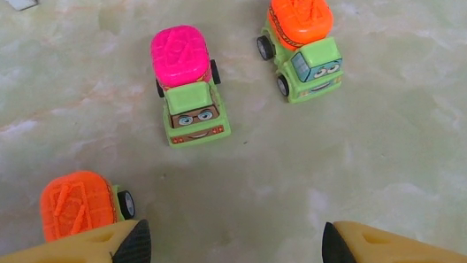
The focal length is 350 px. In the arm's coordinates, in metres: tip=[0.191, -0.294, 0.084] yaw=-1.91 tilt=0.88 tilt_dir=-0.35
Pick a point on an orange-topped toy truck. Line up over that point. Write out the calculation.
Orange-topped toy truck: at (80, 201)
Spot straight below the gripper: (235, 227)
Gap right in the image ≈ -0.057 m
Gap up in the image ≈ 0.006 m
Image right, in the arm's axes = (cos(yaw), sin(yaw)) = (cos(-1.91), sin(-1.91)) = (-0.333, -0.943)
Image up, in the arm's axes = (-sin(yaw), cos(yaw)) = (0.943, -0.333)
Move = gap right × image right + gap up × image up = -0.057 × (-0.333, -0.943) + 0.006 × (0.943, -0.333) = (0.025, 0.052) m
Target = tip + move = (0.191, -0.294) + (0.025, 0.052) = (0.216, -0.242) m
Distance to move = √(0.025² + 0.052²) = 0.058 m
Lined up before moving (within 0.02 m)? 0.058 ≥ 0.02, so no
